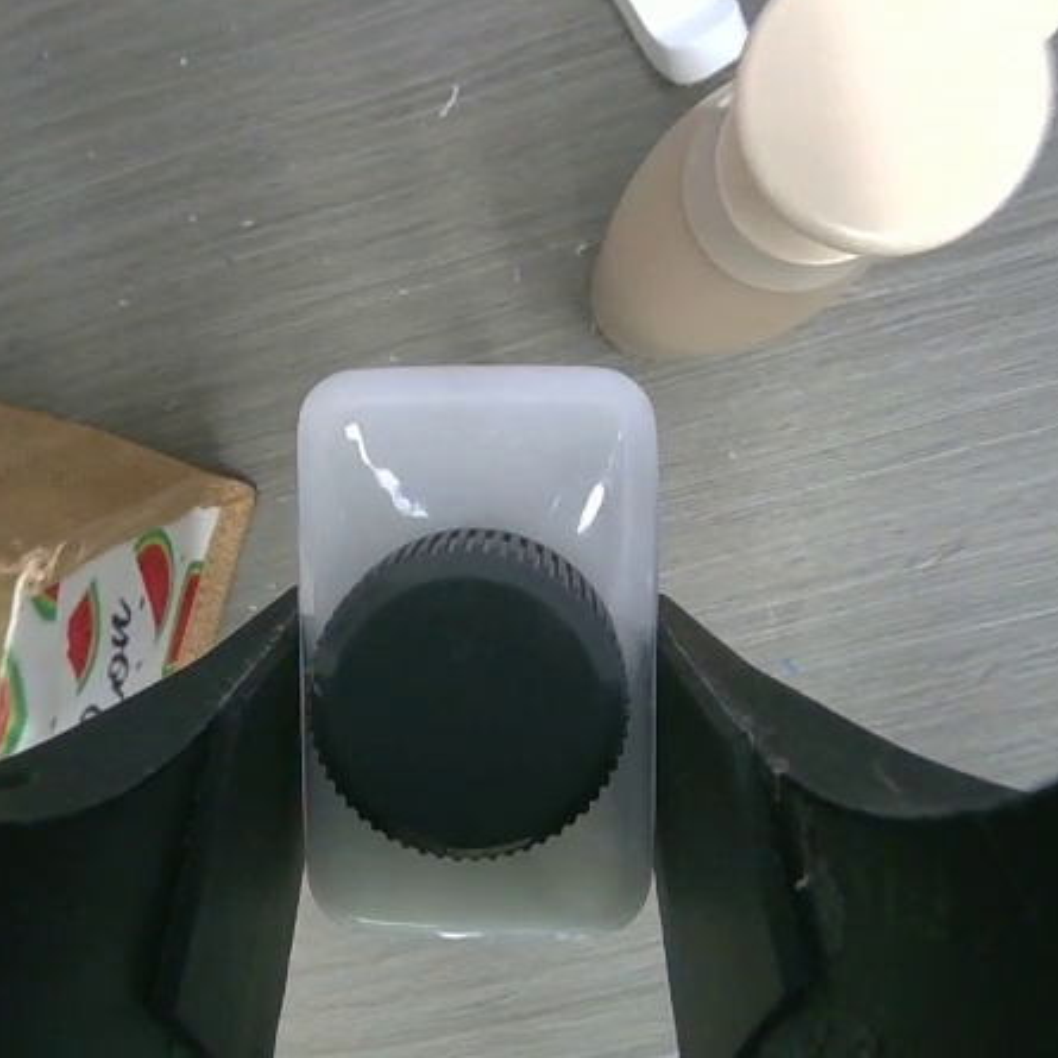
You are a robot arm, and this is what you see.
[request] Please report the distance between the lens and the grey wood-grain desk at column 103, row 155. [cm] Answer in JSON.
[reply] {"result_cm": 35.4}
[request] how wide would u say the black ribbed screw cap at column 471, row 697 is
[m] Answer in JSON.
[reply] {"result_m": 0.035}
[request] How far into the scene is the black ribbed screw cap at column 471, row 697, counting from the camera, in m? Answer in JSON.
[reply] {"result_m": 0.100}
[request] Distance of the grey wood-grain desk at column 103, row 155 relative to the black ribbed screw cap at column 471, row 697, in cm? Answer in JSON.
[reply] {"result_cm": 33.0}
